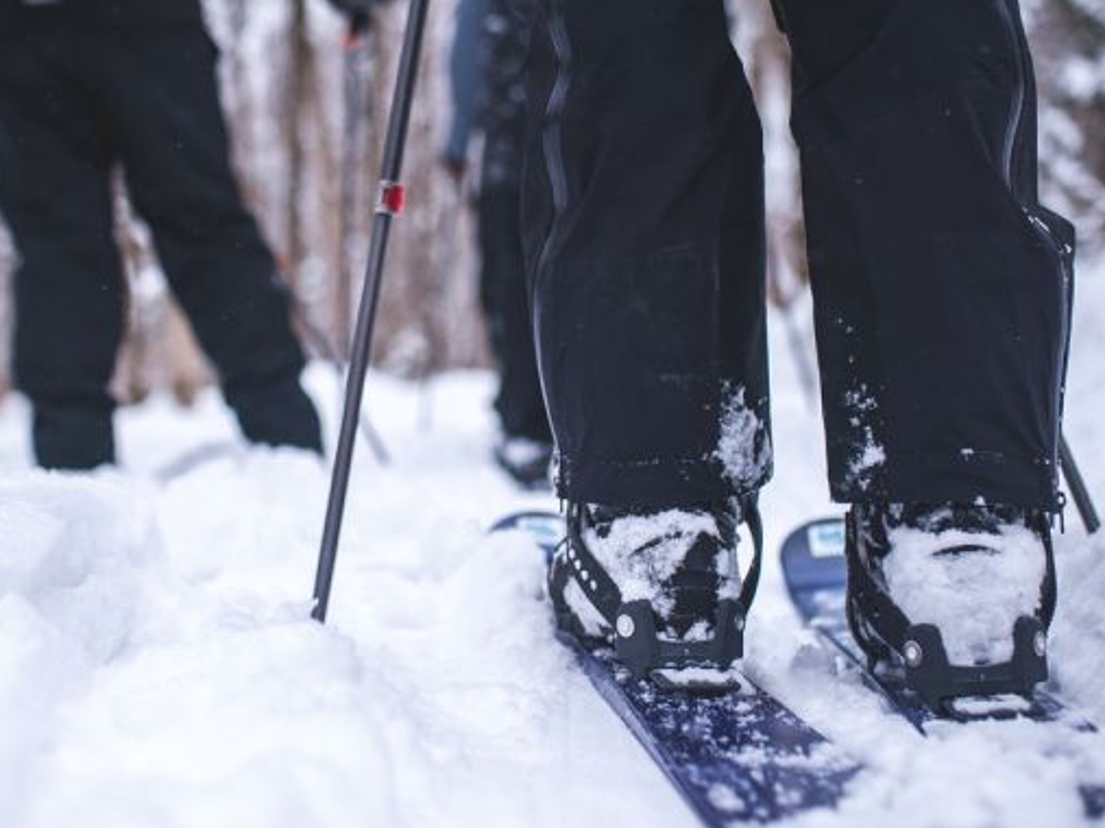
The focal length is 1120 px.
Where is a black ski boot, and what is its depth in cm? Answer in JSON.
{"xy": [951, 595], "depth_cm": 95.4}
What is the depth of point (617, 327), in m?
1.028
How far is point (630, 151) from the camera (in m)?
1.036
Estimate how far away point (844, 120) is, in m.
1.035
